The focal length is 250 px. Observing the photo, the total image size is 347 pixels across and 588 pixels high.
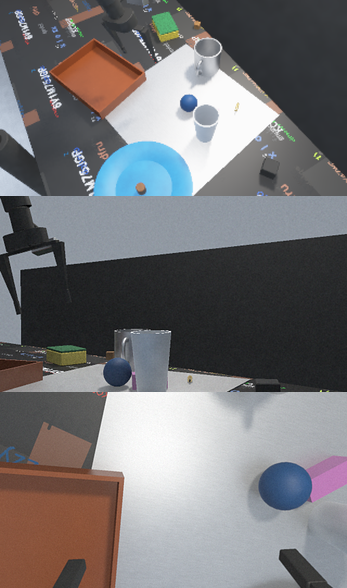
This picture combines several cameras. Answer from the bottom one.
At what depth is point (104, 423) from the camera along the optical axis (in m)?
0.264

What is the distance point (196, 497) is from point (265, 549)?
0.418 feet

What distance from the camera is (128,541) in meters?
0.297

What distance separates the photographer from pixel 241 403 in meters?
0.297

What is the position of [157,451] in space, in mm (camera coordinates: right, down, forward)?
(-19, -43, 284)

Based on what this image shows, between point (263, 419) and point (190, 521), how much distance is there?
0.151 metres

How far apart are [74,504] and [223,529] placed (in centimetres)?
18.4

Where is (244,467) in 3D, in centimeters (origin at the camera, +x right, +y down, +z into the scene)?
(8.7, -2.8, 31.5)

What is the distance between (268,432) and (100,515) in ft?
0.733

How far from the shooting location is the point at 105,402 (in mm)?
260

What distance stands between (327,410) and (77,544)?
34.5cm

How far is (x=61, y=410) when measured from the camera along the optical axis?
0.254 meters

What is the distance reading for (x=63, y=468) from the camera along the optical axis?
0.249 m

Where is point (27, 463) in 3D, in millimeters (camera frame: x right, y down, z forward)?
(-151, -28, 255)

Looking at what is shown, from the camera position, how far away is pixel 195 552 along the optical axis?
0.322 meters

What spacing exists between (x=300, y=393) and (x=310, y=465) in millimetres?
92

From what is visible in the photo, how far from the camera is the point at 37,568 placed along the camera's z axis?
27.4cm

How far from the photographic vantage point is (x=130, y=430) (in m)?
0.272
